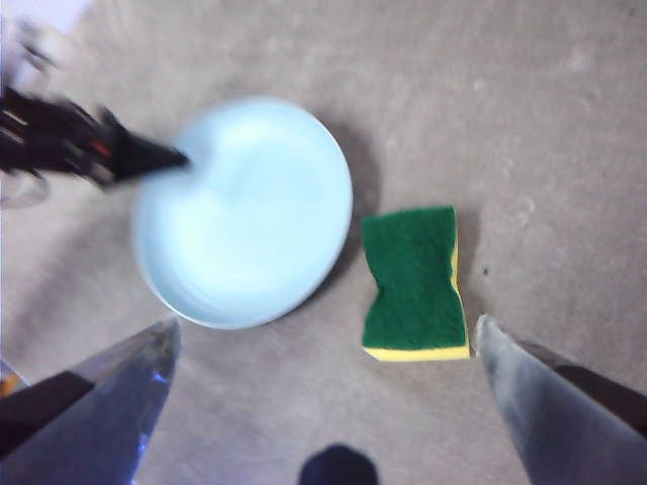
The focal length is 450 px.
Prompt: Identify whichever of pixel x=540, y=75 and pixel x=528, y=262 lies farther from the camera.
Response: pixel x=540, y=75

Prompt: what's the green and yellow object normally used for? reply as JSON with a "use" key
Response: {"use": "scrubbing and washing dishes"}

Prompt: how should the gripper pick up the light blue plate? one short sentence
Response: Pinch it gently by the rim and keep it level as you lift.

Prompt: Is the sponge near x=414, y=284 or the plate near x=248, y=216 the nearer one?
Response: the sponge

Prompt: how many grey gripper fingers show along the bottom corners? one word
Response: Two

